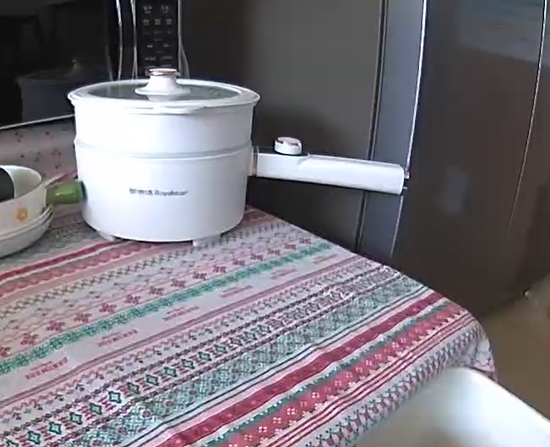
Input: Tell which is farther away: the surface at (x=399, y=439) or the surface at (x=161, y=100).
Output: the surface at (x=161, y=100)
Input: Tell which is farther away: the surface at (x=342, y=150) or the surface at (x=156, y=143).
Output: the surface at (x=342, y=150)
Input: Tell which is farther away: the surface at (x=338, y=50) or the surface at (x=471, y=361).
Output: the surface at (x=338, y=50)
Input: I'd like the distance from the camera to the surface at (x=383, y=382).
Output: ~0.433m
